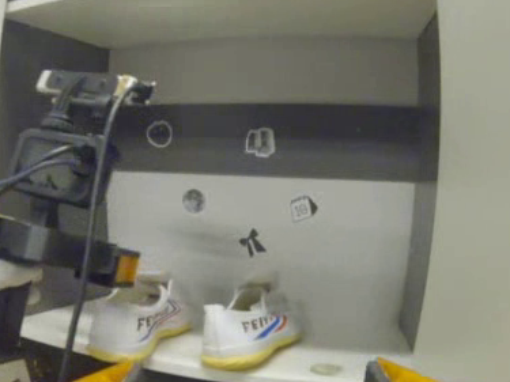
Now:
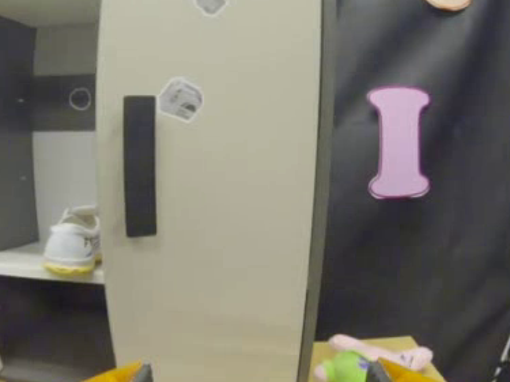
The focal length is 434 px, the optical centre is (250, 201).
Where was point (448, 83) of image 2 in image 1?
out of view
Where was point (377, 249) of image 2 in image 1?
hidden
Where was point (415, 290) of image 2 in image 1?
out of view
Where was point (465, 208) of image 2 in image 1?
out of view
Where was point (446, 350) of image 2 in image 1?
out of view
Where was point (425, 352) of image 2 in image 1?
out of view
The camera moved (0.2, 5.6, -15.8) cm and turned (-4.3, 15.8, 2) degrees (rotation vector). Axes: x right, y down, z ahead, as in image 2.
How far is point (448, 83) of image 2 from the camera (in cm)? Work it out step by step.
Same point in image 1: out of view, so can't triangulate
Depth ≈ 100.6 cm
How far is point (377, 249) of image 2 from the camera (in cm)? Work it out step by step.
Same point in image 1: hidden, so can't triangulate
Depth ≈ 110.7 cm
